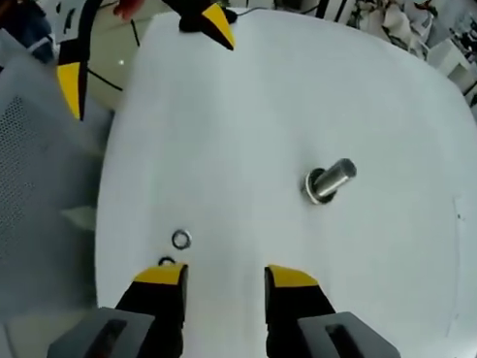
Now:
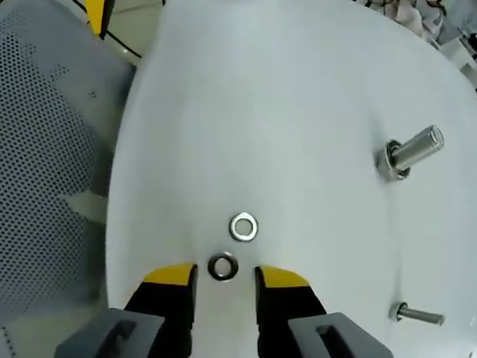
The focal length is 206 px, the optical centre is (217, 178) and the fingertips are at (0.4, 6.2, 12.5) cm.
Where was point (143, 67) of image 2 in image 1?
[120, 111]
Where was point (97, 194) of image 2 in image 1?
[88, 207]
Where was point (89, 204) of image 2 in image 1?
[82, 216]
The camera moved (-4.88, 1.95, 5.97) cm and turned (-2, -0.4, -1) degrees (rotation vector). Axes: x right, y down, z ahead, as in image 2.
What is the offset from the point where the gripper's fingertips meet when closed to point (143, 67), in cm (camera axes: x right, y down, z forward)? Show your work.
Match in image 1: (120, 111)
Lens distortion: too large to triangulate
Estimated depth ≈ 17.4 cm
Right of the camera ≈ -7.4 cm
Down from the camera ≈ -11.0 cm
From the fingertips = (right, down, depth) - fingertips = (-7.4, -11.0, 17.4) - (0.4, 6.2, 12.5) = (-7.8, -17.2, 4.9) cm
Between the fingers? no
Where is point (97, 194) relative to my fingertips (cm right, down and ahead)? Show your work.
Match in image 1: (88, 207)
Lens distortion: too large to triangulate
Estimated depth ≈ 14.4 cm
Right of the camera ≈ -9.6 cm
Down from the camera ≈ 1.3 cm
From the fingertips = (right, down, depth) - fingertips = (-9.6, 1.3, 14.4) - (0.4, 6.2, 12.5) = (-10.0, -4.9, 1.9) cm
Between the fingers? no
